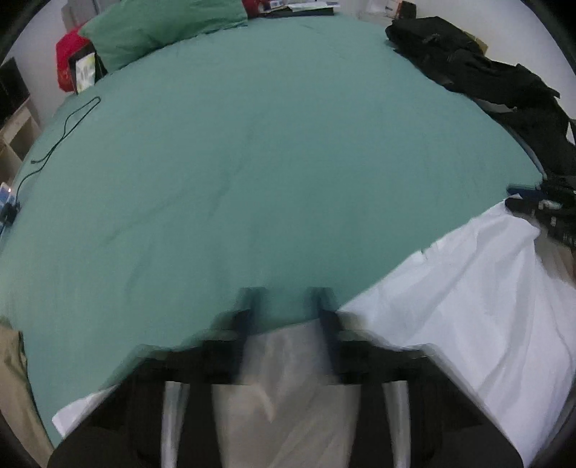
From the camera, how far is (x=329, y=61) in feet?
0.966

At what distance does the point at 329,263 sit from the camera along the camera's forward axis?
140 mm

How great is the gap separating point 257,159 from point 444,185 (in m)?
0.174

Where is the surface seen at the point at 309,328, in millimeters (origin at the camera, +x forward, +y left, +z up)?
(122, -14, -55)

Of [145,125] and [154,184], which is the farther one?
[145,125]

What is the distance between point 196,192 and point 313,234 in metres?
0.102

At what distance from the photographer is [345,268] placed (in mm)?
138

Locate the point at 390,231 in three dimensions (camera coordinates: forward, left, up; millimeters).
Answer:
(148, -75, 2)

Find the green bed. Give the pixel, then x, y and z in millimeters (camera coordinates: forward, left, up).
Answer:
(251,162), at (183, 29, 62)

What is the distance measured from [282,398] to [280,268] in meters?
0.080

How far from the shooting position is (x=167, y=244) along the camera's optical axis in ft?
0.494

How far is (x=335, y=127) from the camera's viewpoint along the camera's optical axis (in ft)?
0.657

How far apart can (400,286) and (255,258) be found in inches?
3.84

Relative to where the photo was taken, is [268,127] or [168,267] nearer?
[168,267]

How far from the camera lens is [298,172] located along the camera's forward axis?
0.174 meters

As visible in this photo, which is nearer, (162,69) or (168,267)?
(168,267)

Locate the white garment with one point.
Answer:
[468,306]

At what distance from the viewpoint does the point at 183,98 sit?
0.834ft

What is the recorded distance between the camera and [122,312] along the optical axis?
0.127m
